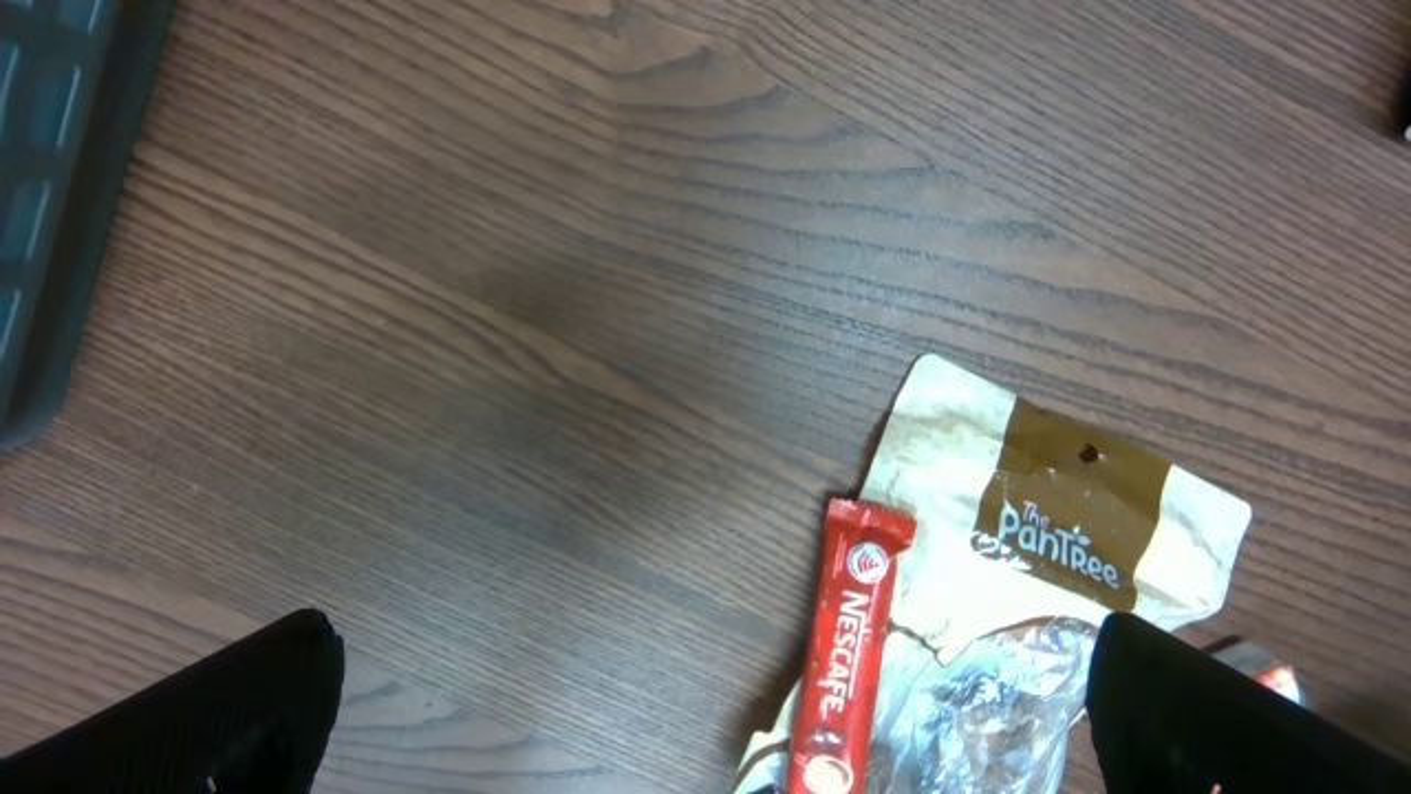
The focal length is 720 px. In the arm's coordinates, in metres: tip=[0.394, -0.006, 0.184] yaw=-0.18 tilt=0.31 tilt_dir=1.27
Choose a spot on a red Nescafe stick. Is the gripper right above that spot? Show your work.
Red Nescafe stick: pixel (869, 532)
Spot straight below the gripper: (687, 413)
Offset right in the picture ≈ 0.069 m
Offset up in the picture ≈ -0.043 m
Picture right, in the arm's axes = (cos(yaw), sin(yaw)) = (cos(-0.18), sin(-0.18)) = (0.984, -0.179)
Picture up, in the arm's axes = (-sin(yaw), cos(yaw)) = (0.179, 0.984)
Move = offset right * picture right + offset up * picture up = 0.069 * (0.984, -0.179) + (-0.043) * (0.179, 0.984) = (0.060, -0.055) m
Goal = tip + move = (0.394, -0.006) + (0.060, -0.055) = (0.454, -0.061) m
Length of the move = sqrt(0.060^2 + (-0.055)^2) = 0.081 m
Lined up (within 0.02 m)? 0.081 >= 0.02, so no
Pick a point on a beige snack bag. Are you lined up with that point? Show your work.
Beige snack bag: pixel (1074, 530)
Spot straight below the gripper: (687, 413)
Offset right in the picture ≈ 0.150 m
Offset up in the picture ≈ -0.043 m
Picture right, in the arm's axes = (cos(yaw), sin(yaw)) = (cos(-0.18), sin(-0.18)) = (0.984, -0.179)
Picture up, in the arm's axes = (-sin(yaw), cos(yaw)) = (0.179, 0.984)
Move = offset right * picture right + offset up * picture up = 0.150 * (0.984, -0.179) + (-0.043) * (0.179, 0.984) = (0.140, -0.069) m
Goal = tip + move = (0.394, -0.006) + (0.140, -0.069) = (0.534, -0.075) m
Length of the move = sqrt(0.140^2 + (-0.069)^2) = 0.156 m
Lined up (within 0.02 m)? 0.156 >= 0.02, so no
